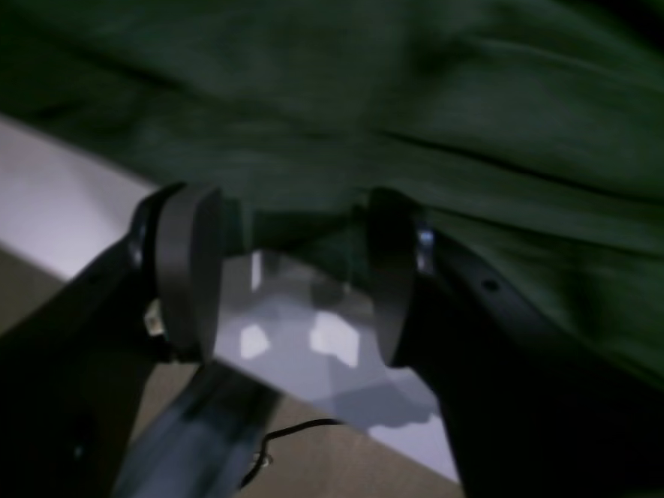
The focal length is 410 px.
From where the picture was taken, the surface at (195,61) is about 5.4 inches away.
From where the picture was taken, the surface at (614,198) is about 5.3 inches away.
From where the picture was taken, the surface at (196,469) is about 8.7 inches away.
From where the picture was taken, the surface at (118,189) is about 7.2 inches away.
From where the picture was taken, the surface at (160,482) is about 8.2 inches away.
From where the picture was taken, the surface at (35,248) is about 7.8 inches away.
